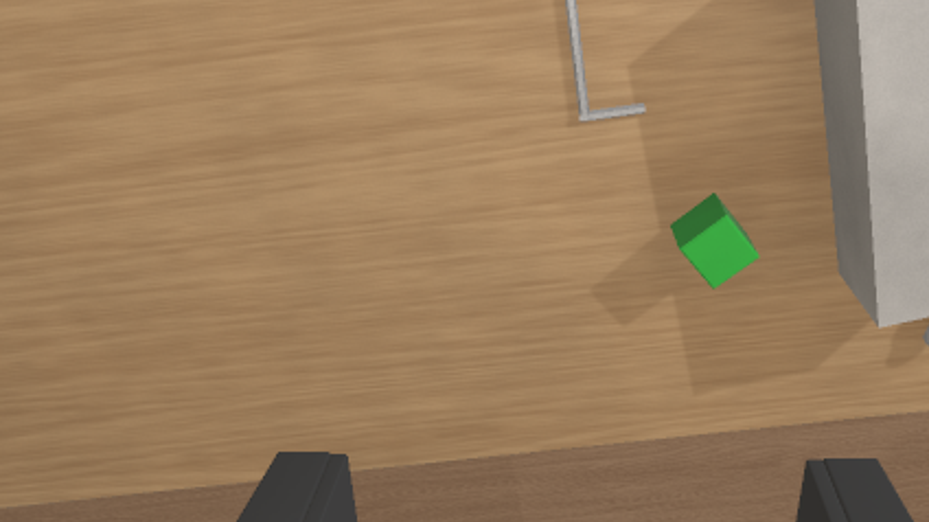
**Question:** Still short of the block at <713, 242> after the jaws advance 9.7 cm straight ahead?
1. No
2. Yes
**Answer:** 2. Yes

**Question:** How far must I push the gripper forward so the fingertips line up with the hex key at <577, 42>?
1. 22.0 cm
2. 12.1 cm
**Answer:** 1. 22.0 cm

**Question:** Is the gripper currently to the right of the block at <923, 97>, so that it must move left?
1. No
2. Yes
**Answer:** 1. No

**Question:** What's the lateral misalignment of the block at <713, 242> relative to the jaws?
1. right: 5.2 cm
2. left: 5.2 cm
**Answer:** 1. right: 5.2 cm

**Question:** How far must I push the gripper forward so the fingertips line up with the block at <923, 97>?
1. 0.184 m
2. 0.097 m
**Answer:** 1. 0.184 m

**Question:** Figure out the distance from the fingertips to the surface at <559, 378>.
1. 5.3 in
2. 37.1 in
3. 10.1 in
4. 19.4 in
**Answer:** 3. 10.1 in

